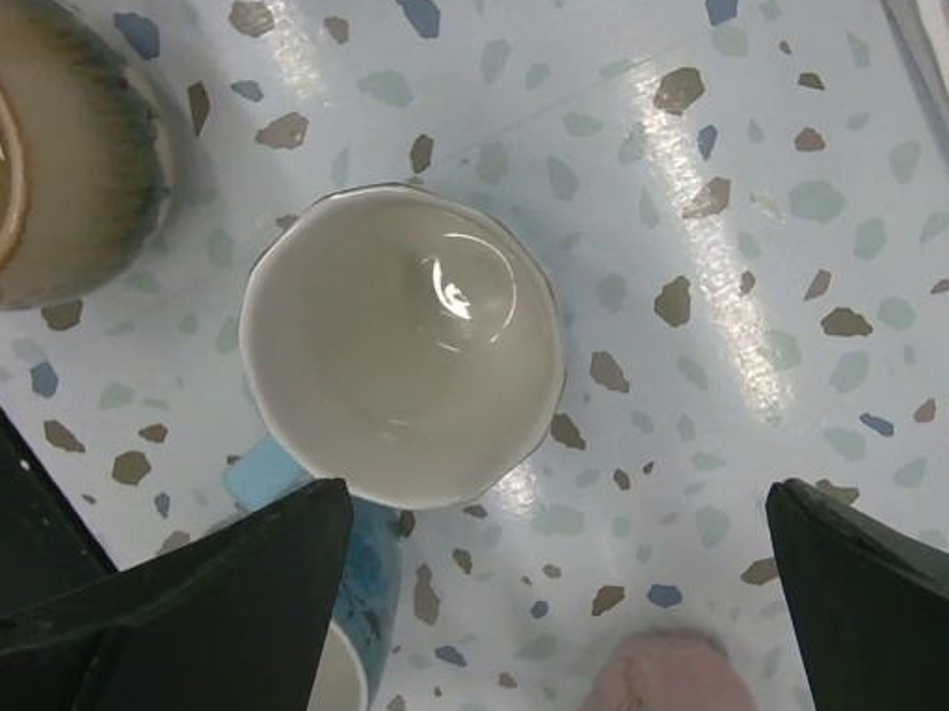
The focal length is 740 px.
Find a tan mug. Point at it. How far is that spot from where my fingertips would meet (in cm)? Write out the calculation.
Where the fingertips would meet: pixel (554, 492), depth ≈ 14.9 cm
Tan mug: pixel (60, 164), depth ≈ 20.1 cm
Forward = object depth − fingertip depth = 20.1 − 14.9 = 5.2 cm
Right of the fingertips ≈ -13.8 cm
Down from the fingertips ≈ -8.4 cm
Straight-line distance = √(forward² + right² + down²) = √(5.2² + (-13.8)² + (-8.4)²) = 17.0 cm
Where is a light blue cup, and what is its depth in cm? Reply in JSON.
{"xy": [268, 471], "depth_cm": 20.5}
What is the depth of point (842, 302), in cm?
28.8
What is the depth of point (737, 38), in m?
0.259
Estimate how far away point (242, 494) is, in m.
0.208
